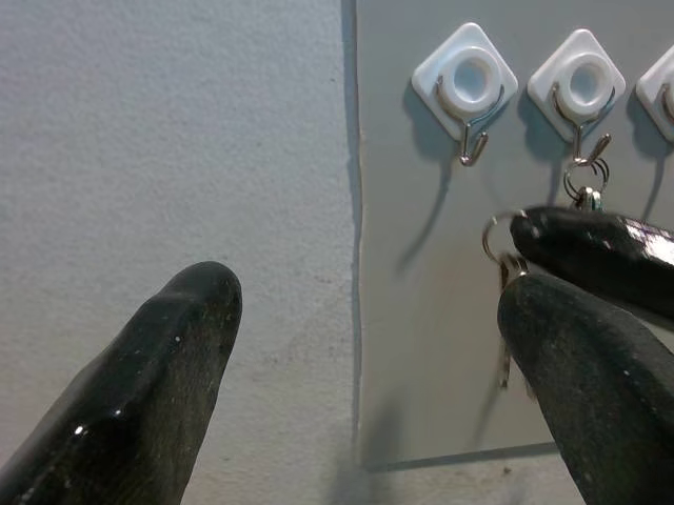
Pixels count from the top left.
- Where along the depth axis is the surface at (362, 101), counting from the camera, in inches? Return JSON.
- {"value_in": 7.7}
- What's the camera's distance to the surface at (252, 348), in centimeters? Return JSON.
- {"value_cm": 21.2}
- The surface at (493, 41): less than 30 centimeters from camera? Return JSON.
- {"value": true}
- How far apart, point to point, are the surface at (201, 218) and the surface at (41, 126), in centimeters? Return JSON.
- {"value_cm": 7.5}
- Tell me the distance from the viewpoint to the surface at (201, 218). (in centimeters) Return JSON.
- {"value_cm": 19.5}
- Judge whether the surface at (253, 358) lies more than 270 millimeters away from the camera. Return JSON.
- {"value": false}
